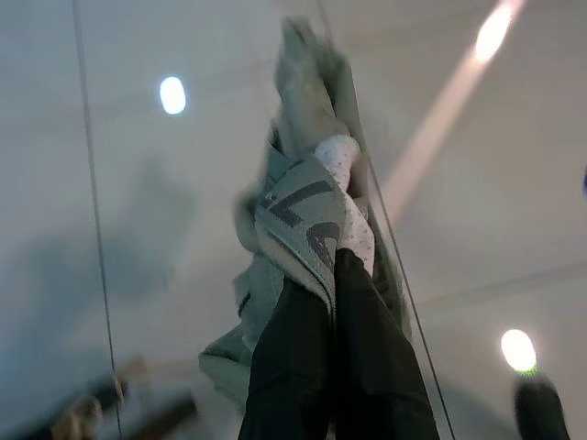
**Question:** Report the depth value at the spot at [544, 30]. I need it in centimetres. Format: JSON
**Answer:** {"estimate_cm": 81.8}

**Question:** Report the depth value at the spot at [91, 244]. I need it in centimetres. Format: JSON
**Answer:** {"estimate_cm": 75.8}

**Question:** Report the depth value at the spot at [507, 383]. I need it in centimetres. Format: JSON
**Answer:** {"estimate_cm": 64.7}

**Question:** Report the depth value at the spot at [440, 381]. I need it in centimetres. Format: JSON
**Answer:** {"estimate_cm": 65.3}

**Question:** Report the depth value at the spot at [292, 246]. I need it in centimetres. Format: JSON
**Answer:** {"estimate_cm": 8.6}

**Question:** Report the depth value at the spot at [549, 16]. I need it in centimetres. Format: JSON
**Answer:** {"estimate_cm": 82.4}

